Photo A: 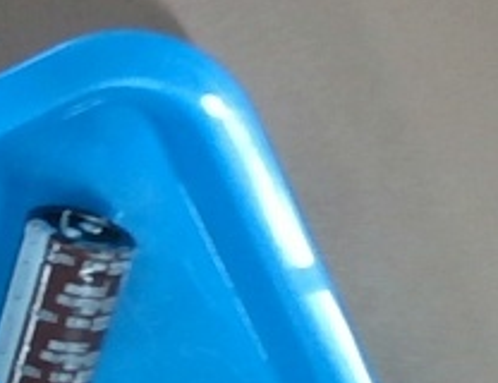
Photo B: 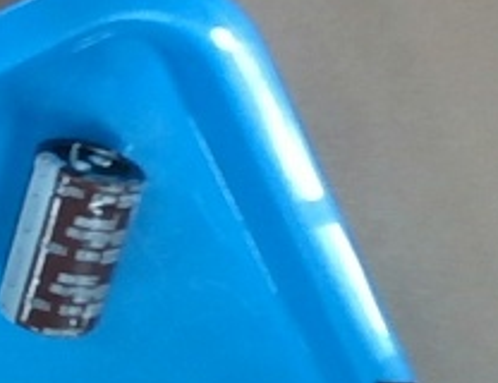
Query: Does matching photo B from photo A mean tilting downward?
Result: yes
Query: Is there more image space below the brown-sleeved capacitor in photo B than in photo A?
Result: yes
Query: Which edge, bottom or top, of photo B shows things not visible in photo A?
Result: bottom
